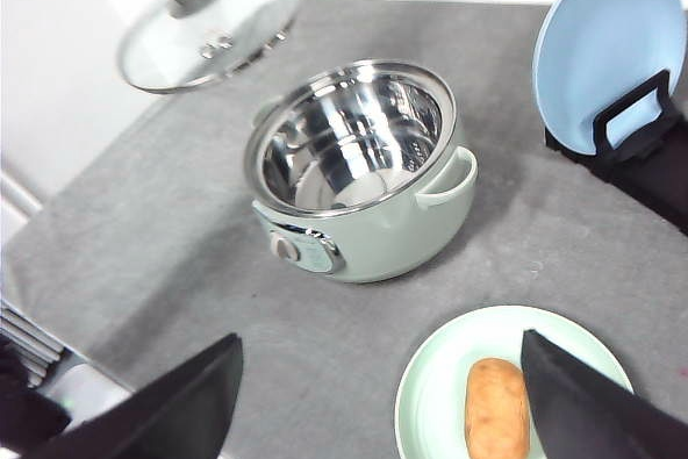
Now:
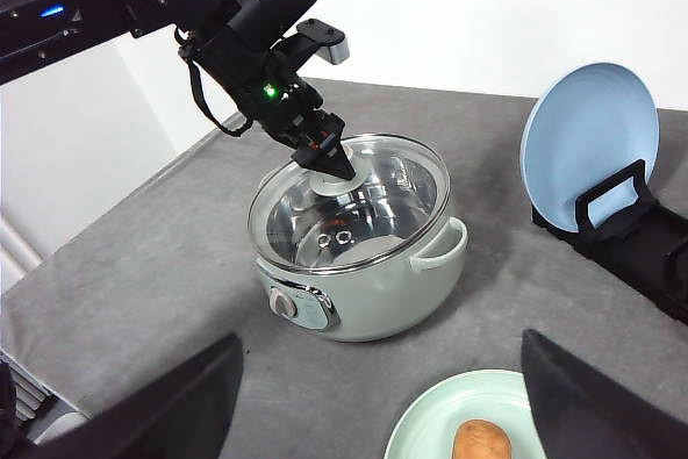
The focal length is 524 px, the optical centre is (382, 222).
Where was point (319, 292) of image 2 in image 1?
[321, 235]
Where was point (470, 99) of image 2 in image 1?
[474, 10]
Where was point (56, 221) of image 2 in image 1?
[54, 165]
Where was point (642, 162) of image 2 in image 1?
[666, 72]
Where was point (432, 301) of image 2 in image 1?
[441, 237]
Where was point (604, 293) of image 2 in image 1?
[624, 219]
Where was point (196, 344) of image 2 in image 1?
[201, 290]
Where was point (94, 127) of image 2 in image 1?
[79, 63]
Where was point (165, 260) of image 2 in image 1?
[162, 204]
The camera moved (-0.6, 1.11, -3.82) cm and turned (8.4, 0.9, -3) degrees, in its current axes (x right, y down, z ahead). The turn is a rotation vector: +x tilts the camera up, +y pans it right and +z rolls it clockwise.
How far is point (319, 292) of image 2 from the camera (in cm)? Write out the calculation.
In image 1: (321, 235)
Lens distortion: small
With the camera's turn undone = (321, 235) rotated by (-8.4, -0.9, 3) degrees = (309, 309)
Shift in y = 309 − 292 = 17 px
Pixels from centre = 309 − 222 = 87 px
Depth = (focal length × move down − pixels from centre × move ahead) / shift = (524 × 1.11 − 87 × (-3.82)) / 17 = (581.64 − (-332.34)) / 17 = 913.98 / 17 = 53.8 cm
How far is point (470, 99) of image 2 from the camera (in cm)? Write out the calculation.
In image 1: (474, 10)
Lens distortion: small
With the camera's turn undone = (474, 10) rotated by (-8.4, -0.9, 3) degrees = (470, 100)
Shift in y = 100 − 99 = 1 px, too small to triangulate
Estimated depth ≈ 97.3 cm
